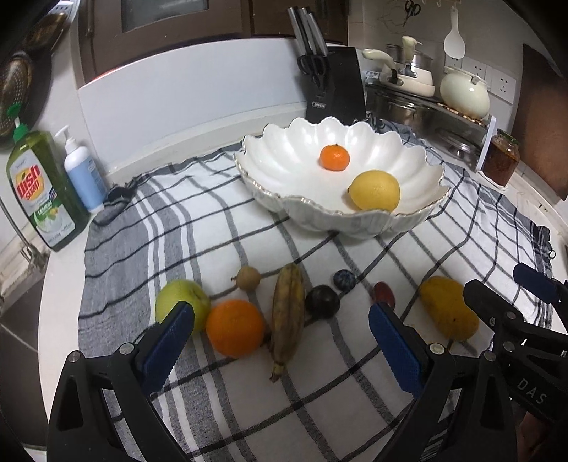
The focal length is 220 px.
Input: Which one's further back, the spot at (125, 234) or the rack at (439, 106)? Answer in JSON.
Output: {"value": "rack at (439, 106)"}
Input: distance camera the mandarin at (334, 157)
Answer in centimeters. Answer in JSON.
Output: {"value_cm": 31.2}
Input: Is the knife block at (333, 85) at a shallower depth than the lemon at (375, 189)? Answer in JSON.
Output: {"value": false}
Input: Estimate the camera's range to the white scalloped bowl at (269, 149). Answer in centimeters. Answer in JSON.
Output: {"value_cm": 32.4}
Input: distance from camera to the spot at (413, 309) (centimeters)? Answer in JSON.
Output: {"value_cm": 17.6}
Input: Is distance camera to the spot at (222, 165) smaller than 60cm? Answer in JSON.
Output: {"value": true}
